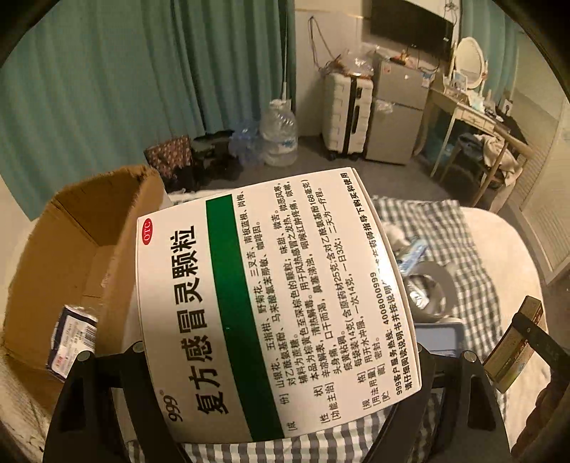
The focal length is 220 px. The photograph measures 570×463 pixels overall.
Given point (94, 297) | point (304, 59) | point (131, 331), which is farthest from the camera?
point (304, 59)

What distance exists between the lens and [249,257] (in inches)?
2.37

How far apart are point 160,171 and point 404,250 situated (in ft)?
5.07

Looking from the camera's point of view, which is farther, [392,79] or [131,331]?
[392,79]

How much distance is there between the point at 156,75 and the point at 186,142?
23.73 inches

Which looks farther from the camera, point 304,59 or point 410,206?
point 304,59

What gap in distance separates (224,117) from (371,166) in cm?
131.3

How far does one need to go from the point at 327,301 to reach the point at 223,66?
6.360 feet

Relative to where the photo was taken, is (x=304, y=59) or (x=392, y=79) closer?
(x=392, y=79)

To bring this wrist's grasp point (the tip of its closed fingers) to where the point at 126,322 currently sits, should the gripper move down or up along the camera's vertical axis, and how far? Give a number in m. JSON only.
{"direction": "down", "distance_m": 0.022}

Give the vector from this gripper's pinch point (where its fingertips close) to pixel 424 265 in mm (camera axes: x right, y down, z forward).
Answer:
(205, -6, 121)

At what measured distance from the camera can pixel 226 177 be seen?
136.5 cm

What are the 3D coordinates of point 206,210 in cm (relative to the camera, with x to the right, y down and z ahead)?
(-2.2, -1.1, 6.7)

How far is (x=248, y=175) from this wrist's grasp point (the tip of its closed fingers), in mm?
1356

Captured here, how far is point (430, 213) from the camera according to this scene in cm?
33.5

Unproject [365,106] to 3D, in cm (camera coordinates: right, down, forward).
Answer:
(57.5, -88.7, 112.4)

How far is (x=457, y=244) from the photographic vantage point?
290 mm

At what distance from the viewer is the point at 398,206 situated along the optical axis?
336 millimetres

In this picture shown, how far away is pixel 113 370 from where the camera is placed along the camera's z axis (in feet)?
0.18

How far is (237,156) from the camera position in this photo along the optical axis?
1.41 metres

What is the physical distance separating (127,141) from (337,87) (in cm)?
128.5

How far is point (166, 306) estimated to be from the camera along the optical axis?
0.187ft

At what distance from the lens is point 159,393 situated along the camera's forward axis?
0.05m

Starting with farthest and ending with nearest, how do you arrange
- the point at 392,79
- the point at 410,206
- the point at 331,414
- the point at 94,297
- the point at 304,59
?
the point at 304,59 > the point at 392,79 > the point at 410,206 > the point at 94,297 > the point at 331,414

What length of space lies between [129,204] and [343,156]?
155.1 centimetres

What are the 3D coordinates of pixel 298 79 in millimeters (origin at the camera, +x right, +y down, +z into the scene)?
(176, -1278, 1340)

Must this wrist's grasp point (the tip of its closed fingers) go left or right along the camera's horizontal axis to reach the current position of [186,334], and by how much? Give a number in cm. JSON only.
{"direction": "left", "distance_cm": 2.5}
